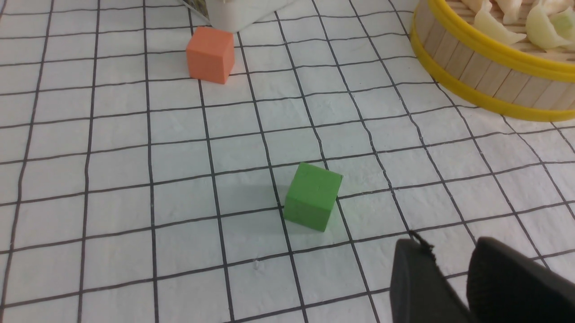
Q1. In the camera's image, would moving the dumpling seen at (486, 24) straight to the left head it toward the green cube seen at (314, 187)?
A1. yes

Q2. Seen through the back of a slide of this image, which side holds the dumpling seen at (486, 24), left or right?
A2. left

